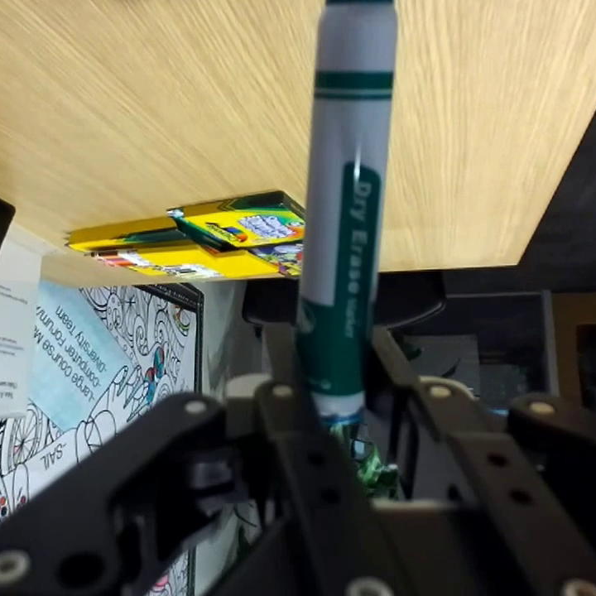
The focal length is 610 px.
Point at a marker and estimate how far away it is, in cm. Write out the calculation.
Position in the image: (347, 198)
Opposite edges: (306, 215), (381, 220)
Apparent size = √((381 - 306)² + (220 - 215)²) = 75 px
Real size ≈ 1.7 cm
Depth = focal length · real size / apparent size = 610 · 1.7 / 75 = 13.8 cm
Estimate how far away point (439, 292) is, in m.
1.20
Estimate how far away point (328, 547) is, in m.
0.08
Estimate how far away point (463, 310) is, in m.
4.71
